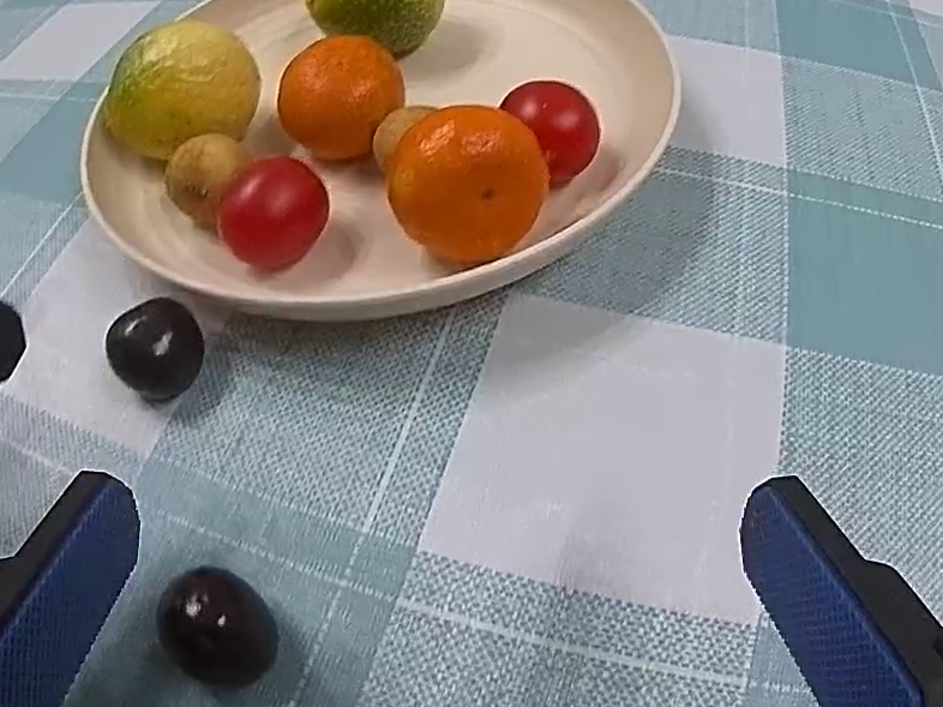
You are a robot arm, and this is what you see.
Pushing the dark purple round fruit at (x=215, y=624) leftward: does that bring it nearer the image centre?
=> No.
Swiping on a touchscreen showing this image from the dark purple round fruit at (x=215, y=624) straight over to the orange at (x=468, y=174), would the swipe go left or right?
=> Right.
